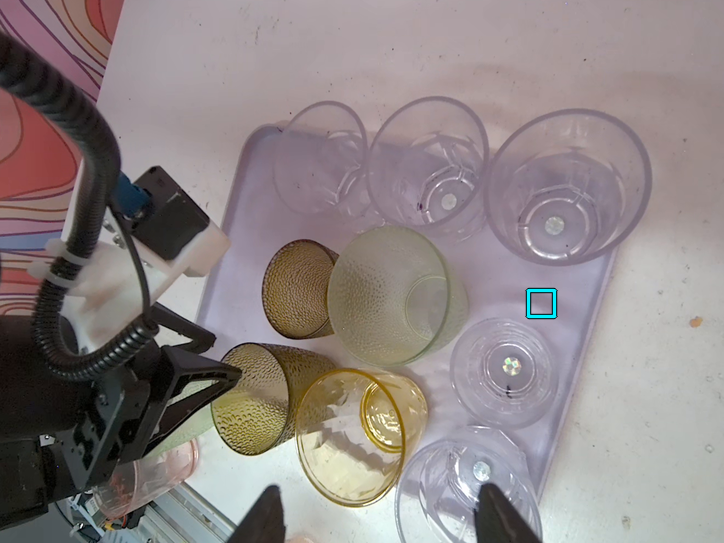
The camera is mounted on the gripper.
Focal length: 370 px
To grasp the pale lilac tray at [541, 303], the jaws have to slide right.
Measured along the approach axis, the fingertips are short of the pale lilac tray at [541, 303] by 7.4 inches.
